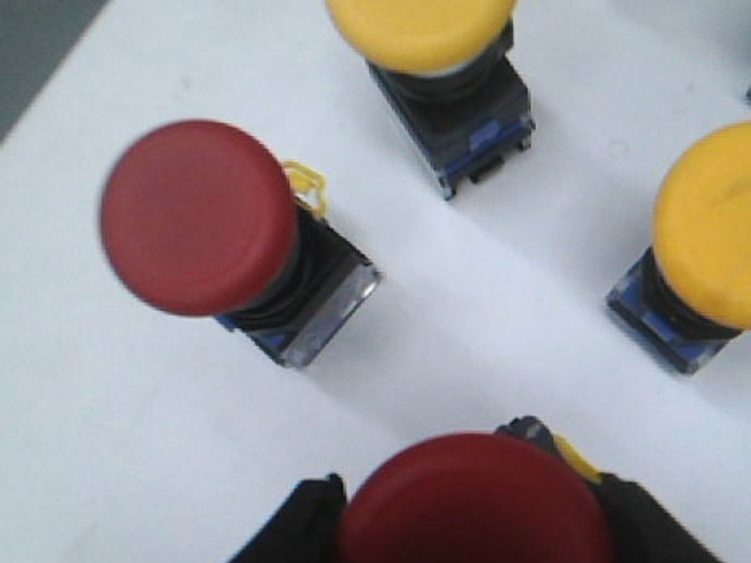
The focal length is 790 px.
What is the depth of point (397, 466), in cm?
10.5
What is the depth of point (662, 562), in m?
0.095
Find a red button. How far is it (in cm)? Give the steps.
Position in the image: (198, 217)
Opposite edges: (101, 217), (295, 217)
Apparent size = 295 - 101 = 194 px
Real size ≈ 3.7 cm
Distance = focal length * real size / apparent size = 790 * 3.7 / 194 = 15.1 cm
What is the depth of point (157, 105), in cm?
23.6
